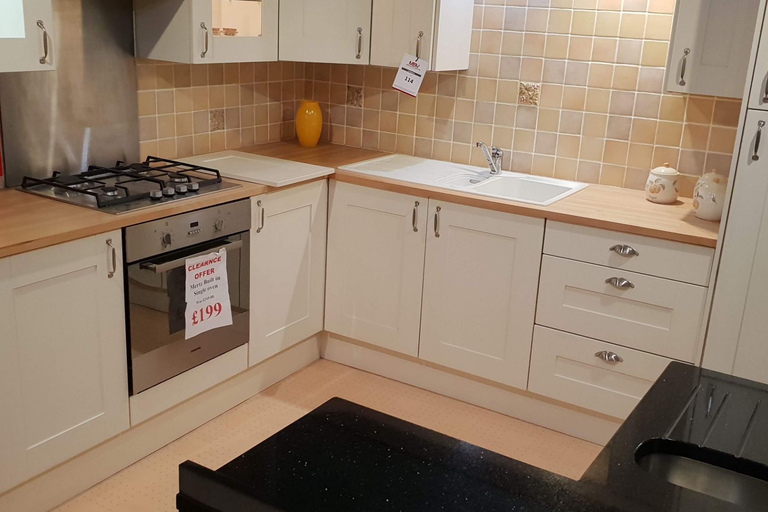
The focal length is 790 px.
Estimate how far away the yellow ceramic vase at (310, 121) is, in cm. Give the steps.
Opposite edges: (309, 100), (309, 147)
Physical size ≈ 23.2 cm
Size in the image = 147 - 100 = 47 px
Depth = focal length * physical size / size in the image = 790 * 23.2 / 47 = 390.0 cm
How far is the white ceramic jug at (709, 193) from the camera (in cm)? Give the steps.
Opposite edges: (712, 172), (705, 220)
Physical size ≈ 17.8 cm
Size in the image = sqrt((712 - 705)^2 + (220 - 172)^2) = 49 px
Depth = focal length * physical size / size in the image = 790 * 17.8 / 49 = 287.0 cm
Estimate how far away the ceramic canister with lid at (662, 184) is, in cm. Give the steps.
Opposite edges: (665, 163), (665, 204)
Physical size ≈ 16.0 cm
Size in the image = 204 - 163 = 41 px
Depth = focal length * physical size / size in the image = 790 * 16.0 / 41 = 308.3 cm
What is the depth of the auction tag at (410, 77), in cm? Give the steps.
Opposite edges: (417, 57), (403, 92)
Physical size ≈ 16.3 cm
Size in the image = sqrt((417 - 403)^2 + (92 - 57)^2) = 38 px
Depth = focal length * physical size / size in the image = 790 * 16.3 / 38 = 338.9 cm
